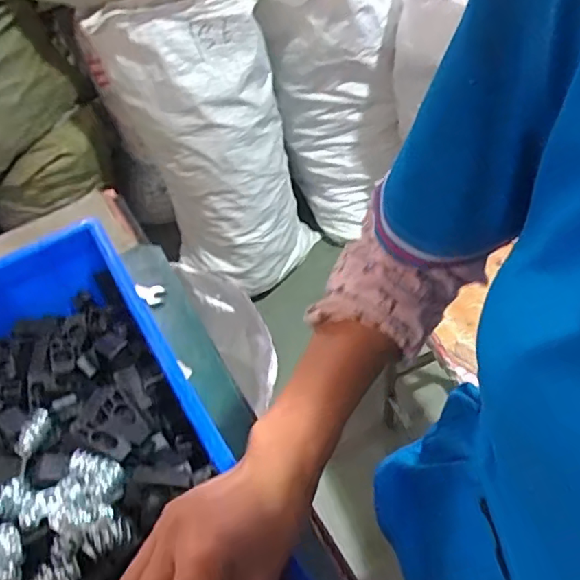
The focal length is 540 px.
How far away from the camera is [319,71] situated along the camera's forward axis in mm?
1314

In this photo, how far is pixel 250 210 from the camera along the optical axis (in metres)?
1.355

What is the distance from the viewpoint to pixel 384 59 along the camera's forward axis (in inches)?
52.61

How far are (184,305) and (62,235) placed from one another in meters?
0.176

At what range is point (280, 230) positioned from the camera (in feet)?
4.968

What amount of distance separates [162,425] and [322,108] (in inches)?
44.97

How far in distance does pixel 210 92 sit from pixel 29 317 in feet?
2.236

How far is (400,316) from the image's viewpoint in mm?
342

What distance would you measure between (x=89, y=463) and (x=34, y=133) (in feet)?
3.316

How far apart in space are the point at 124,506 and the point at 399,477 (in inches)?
7.86

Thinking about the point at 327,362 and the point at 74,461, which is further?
the point at 74,461

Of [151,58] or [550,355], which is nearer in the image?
[550,355]

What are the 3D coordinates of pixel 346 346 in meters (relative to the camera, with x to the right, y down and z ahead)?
(0.035, 0.035, 0.340)

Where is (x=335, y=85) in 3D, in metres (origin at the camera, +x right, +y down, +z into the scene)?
(0.117, -0.520, 1.357)

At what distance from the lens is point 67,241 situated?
0.549 metres

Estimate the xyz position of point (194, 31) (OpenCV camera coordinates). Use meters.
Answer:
(-0.178, -0.485, 1.007)

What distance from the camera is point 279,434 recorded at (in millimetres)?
334

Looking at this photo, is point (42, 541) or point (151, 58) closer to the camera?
point (42, 541)

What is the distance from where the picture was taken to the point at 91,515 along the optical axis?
0.361 m

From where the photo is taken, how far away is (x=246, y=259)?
4.696ft

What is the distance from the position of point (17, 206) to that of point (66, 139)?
0.230 meters

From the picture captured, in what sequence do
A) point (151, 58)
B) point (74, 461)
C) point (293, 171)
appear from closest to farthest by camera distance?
point (74, 461) < point (151, 58) < point (293, 171)

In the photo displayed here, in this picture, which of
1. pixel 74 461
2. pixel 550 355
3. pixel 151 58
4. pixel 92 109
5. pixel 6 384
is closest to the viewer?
pixel 550 355
